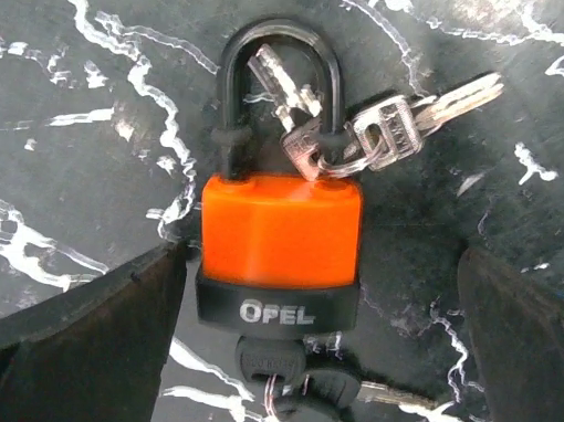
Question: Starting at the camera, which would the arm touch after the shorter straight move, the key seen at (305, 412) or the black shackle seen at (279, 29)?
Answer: the black shackle

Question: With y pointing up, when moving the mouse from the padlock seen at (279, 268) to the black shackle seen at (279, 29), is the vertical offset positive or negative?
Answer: positive

